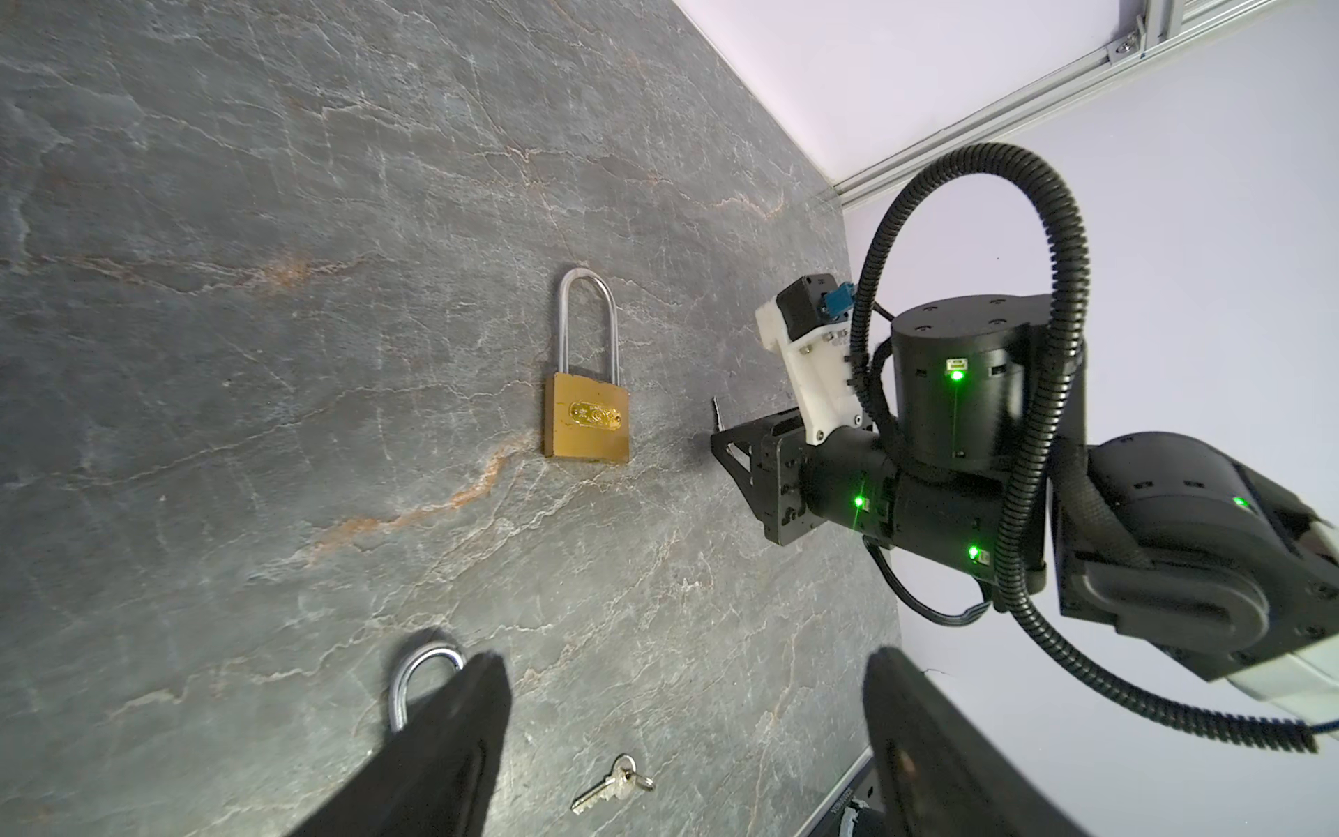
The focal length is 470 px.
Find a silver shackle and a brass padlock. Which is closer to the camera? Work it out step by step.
Silver shackle: at (574, 274), depth ≈ 30.1 cm
Brass padlock: at (583, 402), depth ≈ 27.2 cm
Comparison: 27.2 < 30.1
Answer: brass padlock
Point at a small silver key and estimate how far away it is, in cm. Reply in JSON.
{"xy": [616, 789], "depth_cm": 26.3}
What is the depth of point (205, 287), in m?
0.169
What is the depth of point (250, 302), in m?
0.178
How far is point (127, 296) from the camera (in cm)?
15.5
